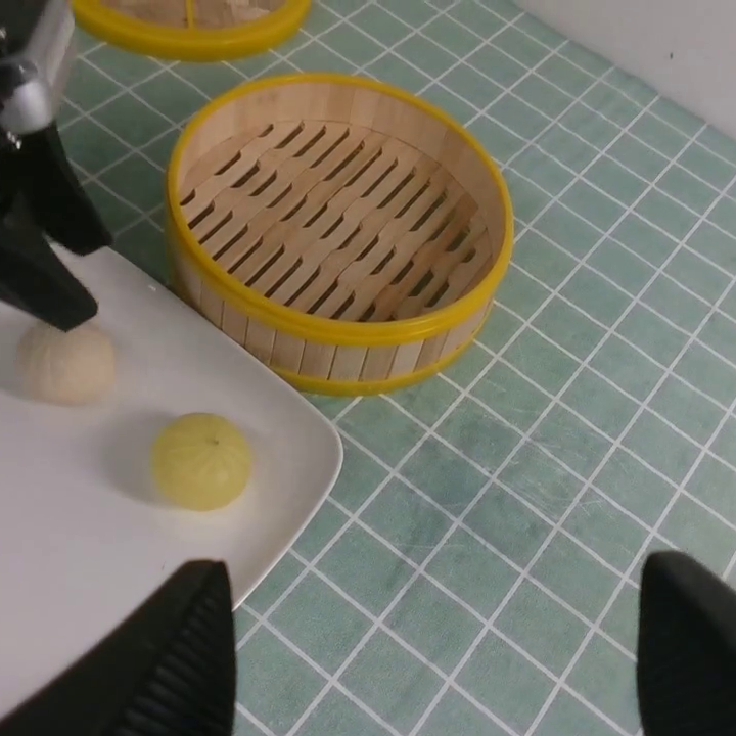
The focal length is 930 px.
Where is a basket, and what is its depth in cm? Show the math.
Location: (342, 213)
Opposite edges: (195, 117), (477, 331)
Size in pixels = sqrt((477 - 195)^2 + (331 - 117)^2) = 354 px
Physical size: about 22.6 cm
Distance from the camera = focal length * physical size / size in pixels = 930 * 22.6 / 354 = 59.4 cm
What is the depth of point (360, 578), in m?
0.516
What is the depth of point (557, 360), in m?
0.637
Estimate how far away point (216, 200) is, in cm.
61.5
